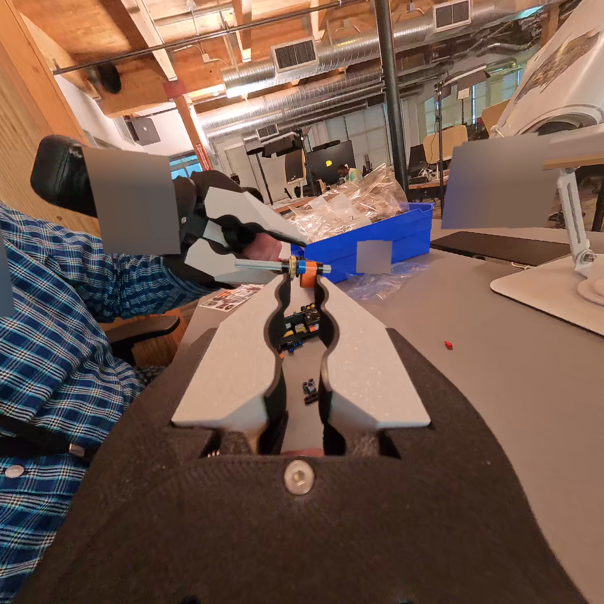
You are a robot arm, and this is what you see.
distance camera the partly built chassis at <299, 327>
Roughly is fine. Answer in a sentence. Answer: From the viewpoint of this photo, the partly built chassis at <299, 327> is 16 in away.
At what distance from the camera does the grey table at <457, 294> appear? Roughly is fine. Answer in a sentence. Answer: The camera depth at the grey table at <457, 294> is 15 in.
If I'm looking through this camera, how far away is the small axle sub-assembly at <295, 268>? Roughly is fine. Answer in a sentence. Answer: The image puts the small axle sub-assembly at <295, 268> at a depth of 6 in.
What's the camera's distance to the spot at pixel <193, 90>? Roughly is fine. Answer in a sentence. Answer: Measured from the camera, the spot at pixel <193, 90> is 167 in away.
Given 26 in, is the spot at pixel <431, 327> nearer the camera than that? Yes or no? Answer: yes
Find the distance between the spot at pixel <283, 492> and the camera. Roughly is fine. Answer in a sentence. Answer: Looking through the camera, the spot at pixel <283, 492> is about 2 in away.
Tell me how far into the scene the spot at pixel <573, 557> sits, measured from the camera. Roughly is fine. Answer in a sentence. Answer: The spot at pixel <573, 557> lies at roughly 5 in from the camera.
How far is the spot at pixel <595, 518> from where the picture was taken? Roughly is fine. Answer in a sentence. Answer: In camera coordinates, the spot at pixel <595, 518> has a depth of 6 in.
